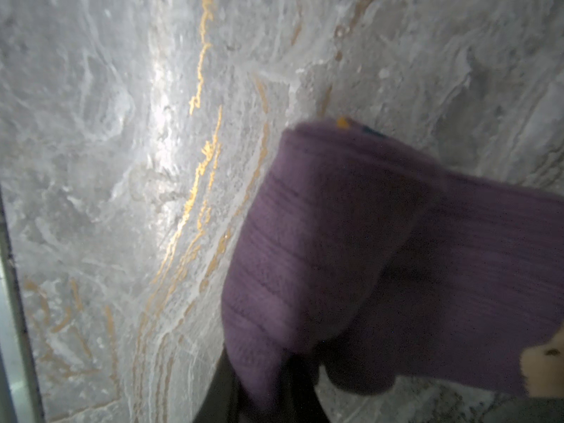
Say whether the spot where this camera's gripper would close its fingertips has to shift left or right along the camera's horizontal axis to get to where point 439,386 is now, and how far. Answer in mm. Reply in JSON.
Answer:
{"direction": "right", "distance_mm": 88}

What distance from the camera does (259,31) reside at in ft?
0.247

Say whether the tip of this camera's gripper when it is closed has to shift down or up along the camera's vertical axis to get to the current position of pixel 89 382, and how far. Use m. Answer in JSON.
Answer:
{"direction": "down", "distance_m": 0.031}

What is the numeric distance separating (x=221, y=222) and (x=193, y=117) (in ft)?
0.124

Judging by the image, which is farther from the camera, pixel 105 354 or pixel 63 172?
pixel 105 354

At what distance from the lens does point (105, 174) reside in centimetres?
8.2

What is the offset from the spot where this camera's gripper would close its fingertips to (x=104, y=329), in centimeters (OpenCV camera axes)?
(-7.0, 0.2, 0.6)

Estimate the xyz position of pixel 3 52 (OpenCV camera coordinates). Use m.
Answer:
(-0.092, -0.049, 0.068)

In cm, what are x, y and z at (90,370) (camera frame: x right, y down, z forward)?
(-9.2, 7.2, 10.7)

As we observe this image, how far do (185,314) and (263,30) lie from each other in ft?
0.355

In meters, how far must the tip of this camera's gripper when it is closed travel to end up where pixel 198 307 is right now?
0.029

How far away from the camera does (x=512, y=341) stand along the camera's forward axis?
4.16 inches

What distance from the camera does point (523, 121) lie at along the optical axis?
9.3 cm

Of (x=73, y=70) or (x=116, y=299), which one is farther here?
(x=116, y=299)

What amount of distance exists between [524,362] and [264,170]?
130 mm

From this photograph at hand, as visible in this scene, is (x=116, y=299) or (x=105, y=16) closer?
(x=105, y=16)

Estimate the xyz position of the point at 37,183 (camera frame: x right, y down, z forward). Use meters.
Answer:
(-0.093, -0.010, 0.081)

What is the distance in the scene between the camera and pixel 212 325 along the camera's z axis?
106 mm

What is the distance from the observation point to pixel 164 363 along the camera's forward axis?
10.9 cm

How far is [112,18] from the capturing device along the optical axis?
69 mm

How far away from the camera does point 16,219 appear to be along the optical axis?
8.3 centimetres

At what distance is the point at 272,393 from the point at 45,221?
102 millimetres

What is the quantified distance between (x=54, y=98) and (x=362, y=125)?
10.8 centimetres

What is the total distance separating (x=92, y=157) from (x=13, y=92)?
0.103ft

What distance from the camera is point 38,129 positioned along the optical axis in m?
0.076
